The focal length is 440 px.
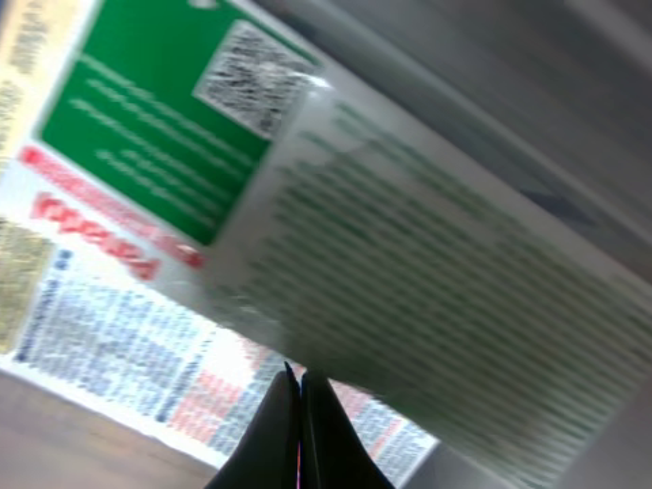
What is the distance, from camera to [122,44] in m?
0.09

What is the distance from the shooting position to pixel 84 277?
4.03 inches

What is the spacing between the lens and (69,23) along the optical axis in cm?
8.3

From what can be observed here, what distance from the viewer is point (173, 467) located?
0.13 metres

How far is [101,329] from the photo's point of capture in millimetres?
108

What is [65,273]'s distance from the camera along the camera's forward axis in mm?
102

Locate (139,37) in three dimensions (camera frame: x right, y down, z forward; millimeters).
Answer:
(-37, -41, 84)

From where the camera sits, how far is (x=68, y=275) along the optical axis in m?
0.10

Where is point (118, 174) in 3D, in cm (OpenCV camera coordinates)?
(-4.5, -1.5, 9.2)

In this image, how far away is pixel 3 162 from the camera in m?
0.09

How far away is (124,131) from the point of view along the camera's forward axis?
0.09 metres
